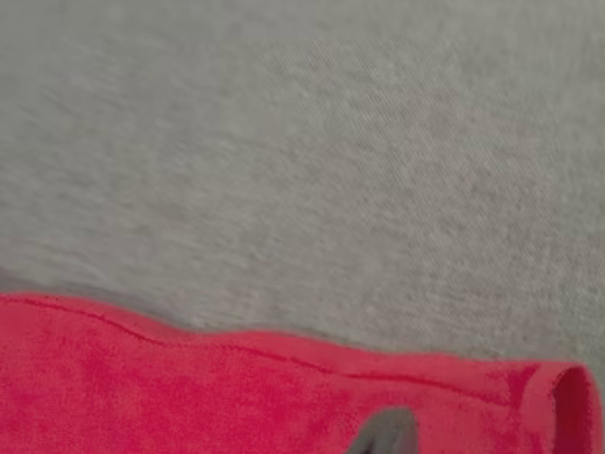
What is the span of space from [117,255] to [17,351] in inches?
1.20

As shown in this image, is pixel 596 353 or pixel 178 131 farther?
pixel 178 131

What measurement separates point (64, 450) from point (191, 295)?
0.139ft

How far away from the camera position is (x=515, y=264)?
18.1cm

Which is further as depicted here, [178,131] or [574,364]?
[178,131]

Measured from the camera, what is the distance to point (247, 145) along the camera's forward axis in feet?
0.70

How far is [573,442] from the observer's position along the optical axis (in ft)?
0.50

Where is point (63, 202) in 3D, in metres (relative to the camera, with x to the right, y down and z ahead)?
(-0.056, -0.005, 0.219)

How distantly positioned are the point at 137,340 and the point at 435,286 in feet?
0.22

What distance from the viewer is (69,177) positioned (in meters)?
0.22

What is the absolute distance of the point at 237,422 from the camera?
180 millimetres

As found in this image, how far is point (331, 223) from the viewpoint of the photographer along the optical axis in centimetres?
19.8

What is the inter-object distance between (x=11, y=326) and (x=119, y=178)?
0.142 feet

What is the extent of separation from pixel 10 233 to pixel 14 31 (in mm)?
65

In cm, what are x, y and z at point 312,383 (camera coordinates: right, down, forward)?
(0.2, 3.5, 17.7)

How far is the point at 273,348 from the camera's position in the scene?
0.18 metres

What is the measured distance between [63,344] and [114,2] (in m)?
0.10

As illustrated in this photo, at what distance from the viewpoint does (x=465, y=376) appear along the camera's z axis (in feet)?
0.54

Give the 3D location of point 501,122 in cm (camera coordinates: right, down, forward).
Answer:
(5.0, -2.8, 20.0)

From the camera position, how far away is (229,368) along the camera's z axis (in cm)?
18.5
